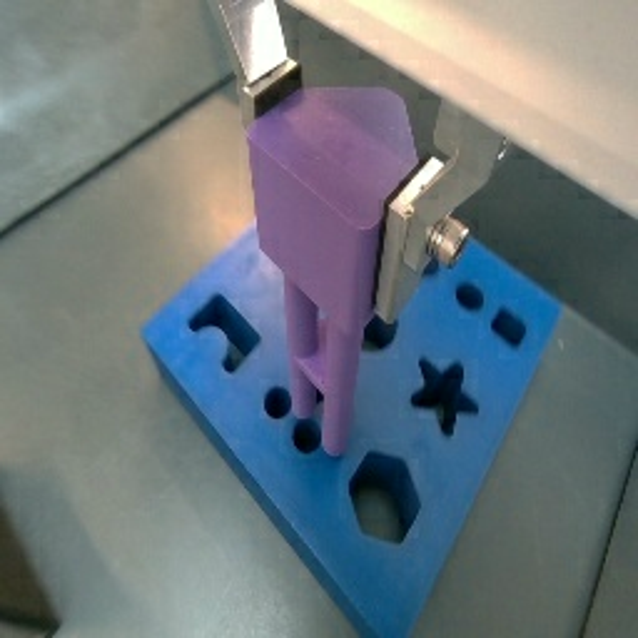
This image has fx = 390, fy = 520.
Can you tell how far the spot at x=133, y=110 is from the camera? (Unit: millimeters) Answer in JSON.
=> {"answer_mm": 455}
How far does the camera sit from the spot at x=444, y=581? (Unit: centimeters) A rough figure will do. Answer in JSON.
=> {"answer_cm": 26}
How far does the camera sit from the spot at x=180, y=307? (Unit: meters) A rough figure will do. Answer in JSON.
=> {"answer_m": 0.29}
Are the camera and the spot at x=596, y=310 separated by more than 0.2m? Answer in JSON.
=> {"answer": true}
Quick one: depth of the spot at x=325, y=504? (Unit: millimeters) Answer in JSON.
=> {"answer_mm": 229}
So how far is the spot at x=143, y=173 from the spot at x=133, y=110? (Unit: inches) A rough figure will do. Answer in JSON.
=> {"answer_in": 3}
